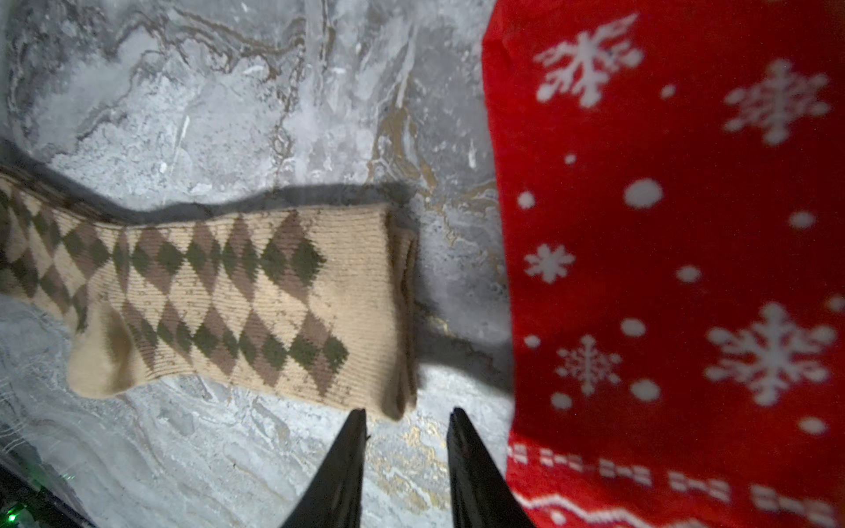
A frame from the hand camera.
**Question:** If a box is put right beside the tan sock located at column 265, row 301 on its right-hand side in the picture, is it horizontally closer to the red sock located at column 667, row 112 than the tan sock located at column 265, row 301 is?
**Answer:** yes

**Question:** Suppose this photo were printed on window glass so it reads correctly from indoors. Seen from indoors, is the red sock located at column 667, row 112 to the right or left of the tan sock located at column 265, row 301?
**Answer:** right

